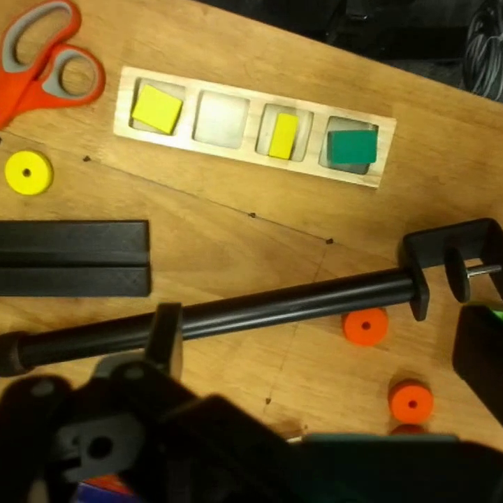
I'm curious, is the wooden block tray at pixel (219,145) wider than 10 cm? True or false? Answer: false
relative to the wooden block tray at pixel (219,145), is the black clamp pole at pixel (293,307) down or up in the photo Answer: down
